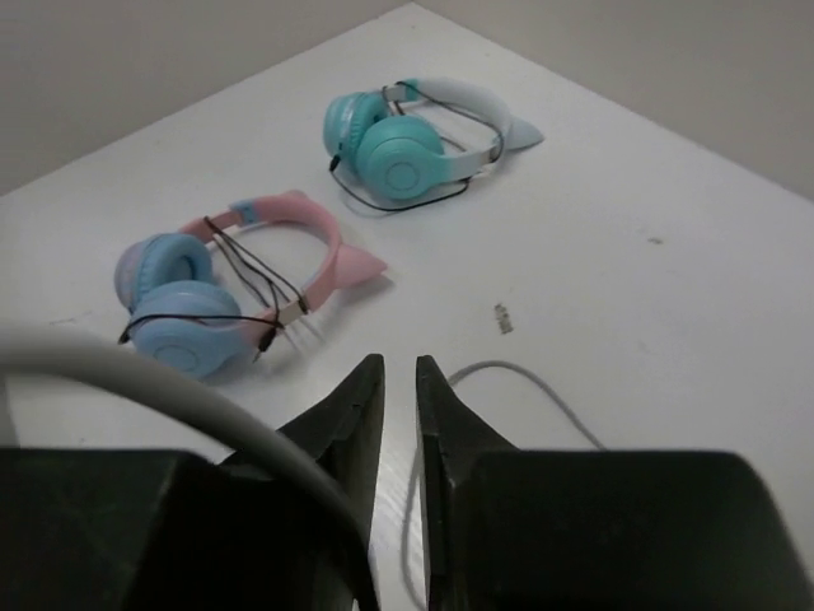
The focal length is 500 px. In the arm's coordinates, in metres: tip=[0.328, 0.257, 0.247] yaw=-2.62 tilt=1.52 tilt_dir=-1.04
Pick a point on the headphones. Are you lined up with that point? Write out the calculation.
Headphones: at (187, 323)
Spot straight below the gripper: (452, 541)
Offset right in the image ≈ -0.192 m
Offset up in the image ≈ 0.139 m
Image right, in the arm's axes = (cos(yaw), sin(yaw)) = (cos(-2.62), sin(-2.62)) = (-0.867, -0.498)
Image up, in the arm's axes = (-sin(yaw), cos(yaw)) = (0.498, -0.867)
Move = offset right × image right + offset up × image up = -0.192 × (-0.867, -0.498) + 0.139 × (0.498, -0.867) = (0.236, -0.025) m
Target = tip + move = (0.328, 0.257) + (0.236, -0.025) = (0.564, 0.232) m
Length of the move = √(0.236² + (-0.025)²) = 0.237 m
Lined up (within 0.02 m)? 0.237 ≥ 0.02, so no
